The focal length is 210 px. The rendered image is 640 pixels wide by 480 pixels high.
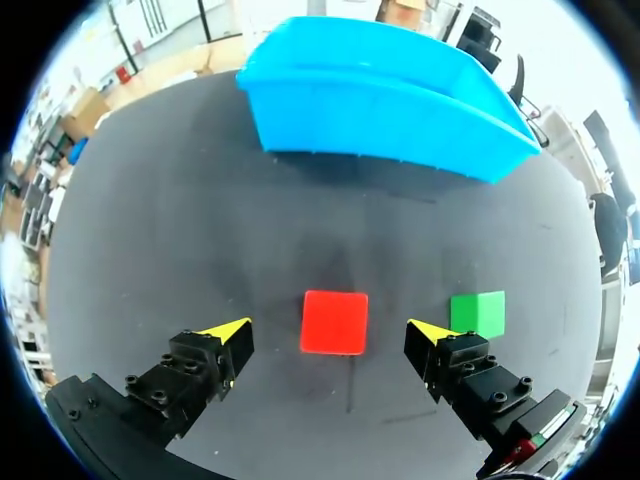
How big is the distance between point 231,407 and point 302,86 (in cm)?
19.9

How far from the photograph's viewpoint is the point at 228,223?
130mm

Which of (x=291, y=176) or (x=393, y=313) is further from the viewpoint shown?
(x=291, y=176)

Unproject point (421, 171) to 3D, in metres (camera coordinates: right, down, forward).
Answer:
(0.074, -0.059, 0.151)

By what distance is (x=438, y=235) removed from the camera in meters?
0.138

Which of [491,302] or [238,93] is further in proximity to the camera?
[238,93]

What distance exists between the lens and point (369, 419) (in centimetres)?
10.1

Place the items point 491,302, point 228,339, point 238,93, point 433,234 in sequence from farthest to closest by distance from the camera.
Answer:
1. point 238,93
2. point 433,234
3. point 491,302
4. point 228,339

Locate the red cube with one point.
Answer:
(335, 322)

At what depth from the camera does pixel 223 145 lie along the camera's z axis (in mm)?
146

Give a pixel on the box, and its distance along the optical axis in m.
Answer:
(380, 111), 0.105 m

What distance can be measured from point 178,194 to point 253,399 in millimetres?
158

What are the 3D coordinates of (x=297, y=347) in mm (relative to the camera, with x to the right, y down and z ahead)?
(-19, 60, 113)

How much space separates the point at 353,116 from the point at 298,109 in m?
0.034

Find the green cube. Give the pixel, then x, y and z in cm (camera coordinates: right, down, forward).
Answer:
[479, 313], at (8.9, 4.1, 9.7)

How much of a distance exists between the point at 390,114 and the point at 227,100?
17.1cm

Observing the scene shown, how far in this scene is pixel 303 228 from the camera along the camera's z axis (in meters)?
0.132

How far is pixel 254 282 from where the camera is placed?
12.1cm

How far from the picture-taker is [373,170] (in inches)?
5.82

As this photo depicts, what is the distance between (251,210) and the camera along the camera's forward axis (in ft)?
0.437
